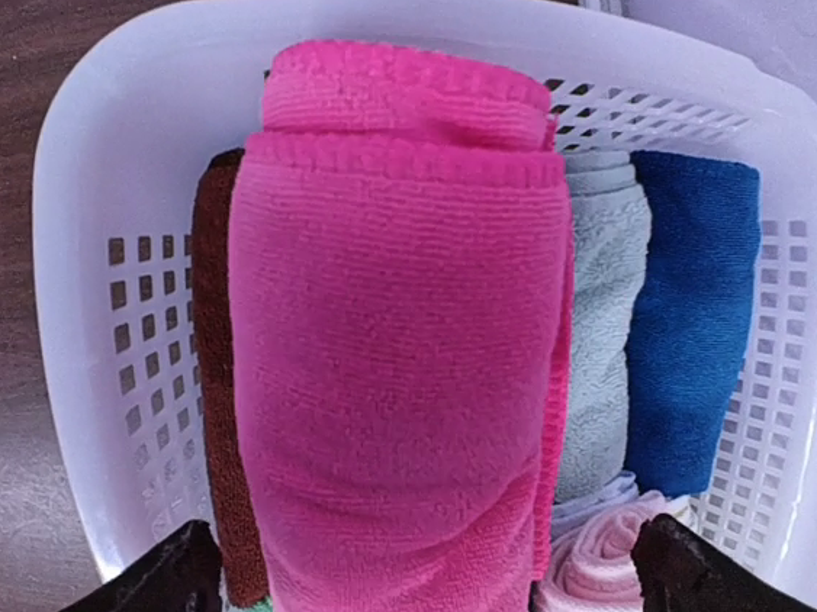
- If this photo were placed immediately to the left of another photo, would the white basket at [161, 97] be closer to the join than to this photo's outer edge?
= no
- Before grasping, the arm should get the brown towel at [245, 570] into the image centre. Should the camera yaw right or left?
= left
